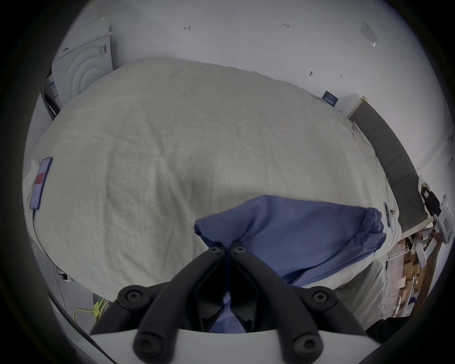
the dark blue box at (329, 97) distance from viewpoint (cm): 83.6
